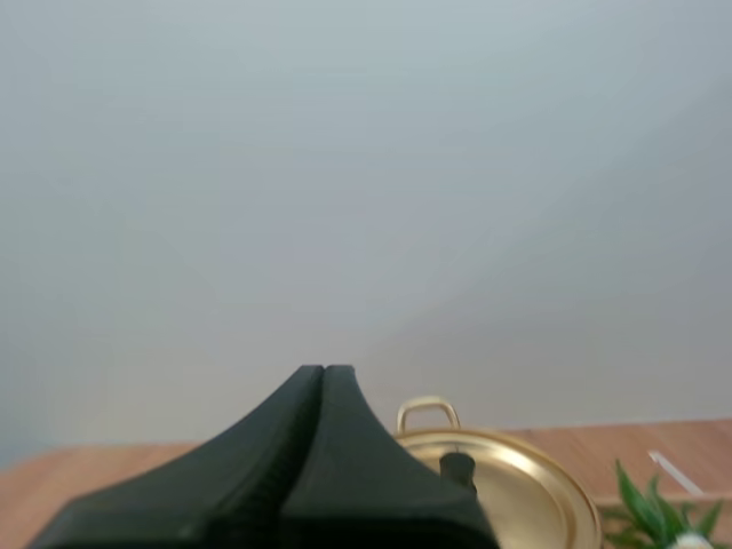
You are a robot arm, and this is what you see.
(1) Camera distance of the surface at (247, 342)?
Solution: 472 mm.
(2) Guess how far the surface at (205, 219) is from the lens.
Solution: 439 mm.
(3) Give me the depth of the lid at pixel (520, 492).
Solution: 296 mm.
